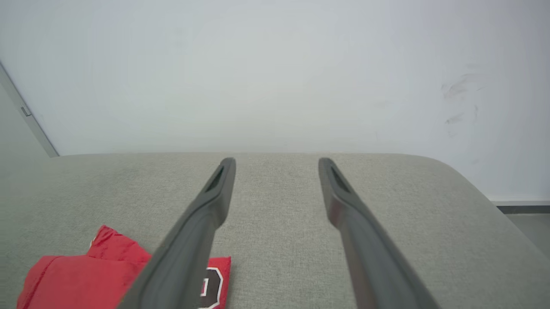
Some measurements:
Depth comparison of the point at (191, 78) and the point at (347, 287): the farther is the point at (191, 78).
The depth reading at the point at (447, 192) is 360 mm.
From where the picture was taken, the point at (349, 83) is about 567 mm away.
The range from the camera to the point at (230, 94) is 615 mm.
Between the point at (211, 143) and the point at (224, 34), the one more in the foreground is the point at (224, 34).
